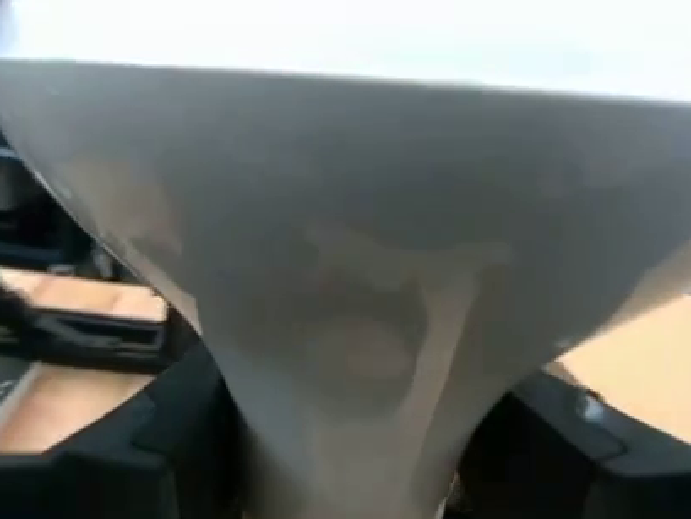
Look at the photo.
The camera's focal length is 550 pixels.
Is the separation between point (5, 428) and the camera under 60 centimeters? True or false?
True

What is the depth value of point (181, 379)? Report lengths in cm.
It's about 7.6 centimeters away.

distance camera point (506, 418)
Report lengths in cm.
7.9 centimeters from the camera.

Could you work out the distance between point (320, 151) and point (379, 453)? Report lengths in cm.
4.2 centimeters or so.

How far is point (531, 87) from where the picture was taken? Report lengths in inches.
Somewhere near 1.8 inches.

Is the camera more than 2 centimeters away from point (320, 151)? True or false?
True

